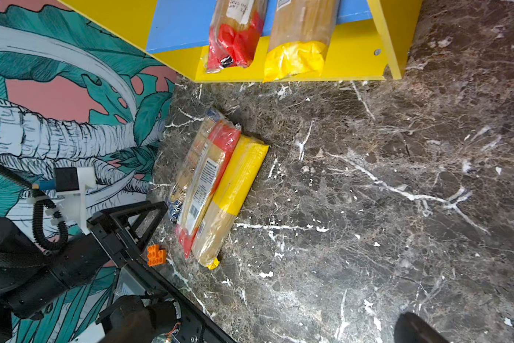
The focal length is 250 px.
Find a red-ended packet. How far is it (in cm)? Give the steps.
Location: (223, 137)
Opposite edges: (179, 242), (230, 121)
Apparent size = sqrt((230 - 179)**2 + (242 - 121)**2) = 131 px
True size ~ 28.1 cm
Distance from the camera = focal length * true size / apparent size = 250 * 28.1 / 131 = 53.6 cm
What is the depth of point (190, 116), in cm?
66.3
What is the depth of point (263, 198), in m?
0.48
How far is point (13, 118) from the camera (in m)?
0.52
